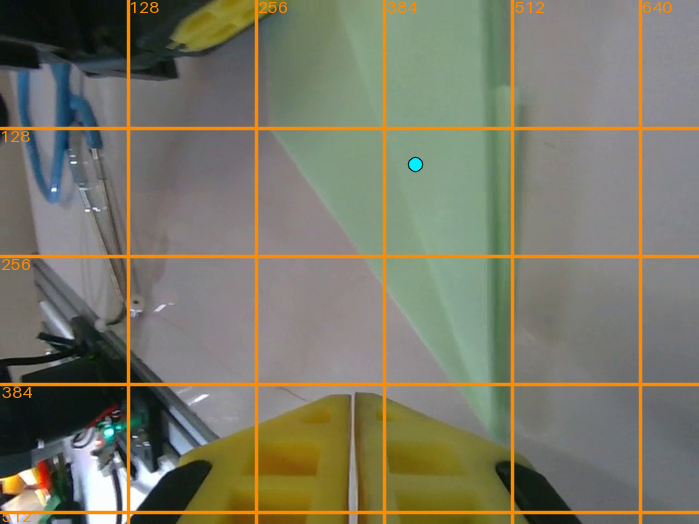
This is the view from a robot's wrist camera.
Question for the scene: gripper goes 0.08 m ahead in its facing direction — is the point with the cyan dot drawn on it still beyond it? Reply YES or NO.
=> NO
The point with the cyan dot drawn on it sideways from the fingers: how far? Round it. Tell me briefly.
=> About 0.02 m right.
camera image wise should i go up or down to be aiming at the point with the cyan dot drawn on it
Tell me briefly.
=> Up from the camera's view.
